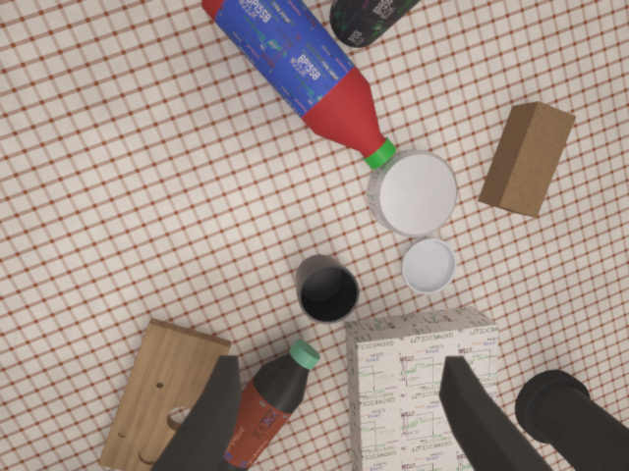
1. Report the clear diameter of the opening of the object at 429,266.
around 6 cm
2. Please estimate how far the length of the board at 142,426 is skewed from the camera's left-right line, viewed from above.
around 68°
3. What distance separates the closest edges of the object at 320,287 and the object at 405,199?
around 6 cm
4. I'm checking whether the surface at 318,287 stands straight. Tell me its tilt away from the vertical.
around 90°
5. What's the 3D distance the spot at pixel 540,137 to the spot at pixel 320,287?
around 26 cm
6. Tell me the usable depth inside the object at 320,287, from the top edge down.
around 5 cm
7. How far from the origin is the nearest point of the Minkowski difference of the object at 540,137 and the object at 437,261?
around 6 cm
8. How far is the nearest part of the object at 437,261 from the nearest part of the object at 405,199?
around 1 cm
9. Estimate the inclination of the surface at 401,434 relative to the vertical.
around 90°
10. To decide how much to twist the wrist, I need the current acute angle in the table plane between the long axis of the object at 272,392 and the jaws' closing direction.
around 52°
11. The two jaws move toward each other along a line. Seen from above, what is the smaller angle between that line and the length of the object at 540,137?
around 73°
